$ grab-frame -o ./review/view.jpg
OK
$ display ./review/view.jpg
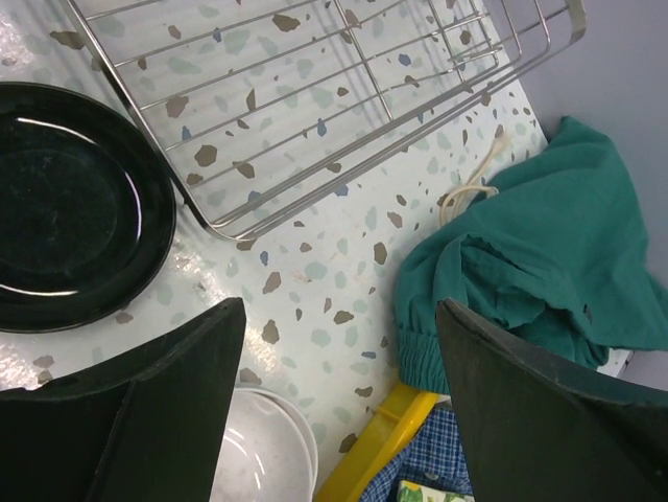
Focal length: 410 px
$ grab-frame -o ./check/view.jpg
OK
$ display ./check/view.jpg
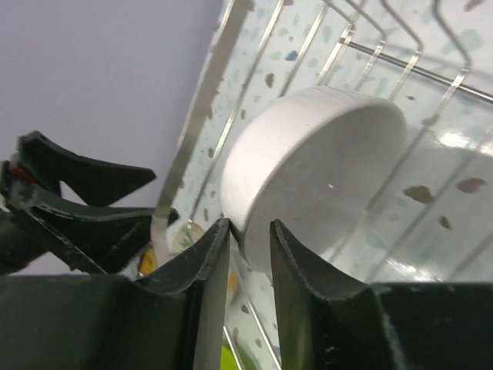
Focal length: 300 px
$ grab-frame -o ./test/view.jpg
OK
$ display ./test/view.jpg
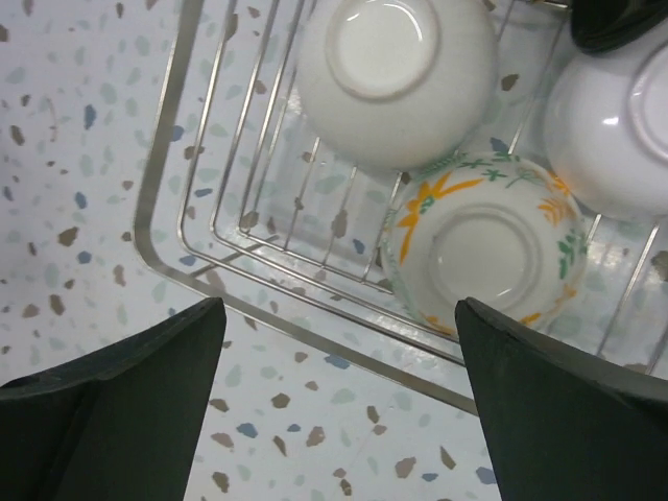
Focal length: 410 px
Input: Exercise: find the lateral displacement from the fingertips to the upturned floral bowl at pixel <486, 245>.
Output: Right by 2.9 inches
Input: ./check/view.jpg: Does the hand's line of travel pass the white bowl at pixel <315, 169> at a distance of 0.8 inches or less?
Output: No
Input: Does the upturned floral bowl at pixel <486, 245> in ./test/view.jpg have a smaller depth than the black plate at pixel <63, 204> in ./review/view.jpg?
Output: Yes
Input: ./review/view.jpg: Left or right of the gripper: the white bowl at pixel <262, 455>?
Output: Left
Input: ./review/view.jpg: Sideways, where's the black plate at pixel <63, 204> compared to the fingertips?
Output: Left by 7.1 inches
